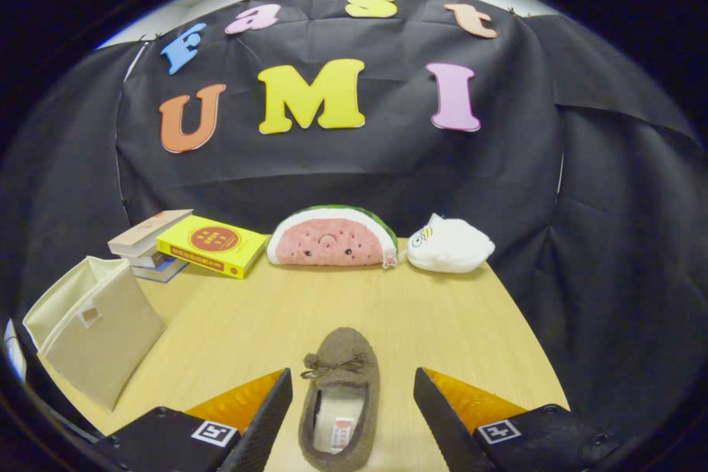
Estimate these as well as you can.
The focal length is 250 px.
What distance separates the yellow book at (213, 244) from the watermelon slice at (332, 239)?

0.304 metres

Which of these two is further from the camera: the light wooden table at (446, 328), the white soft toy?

the white soft toy

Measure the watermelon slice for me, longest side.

0.272 metres

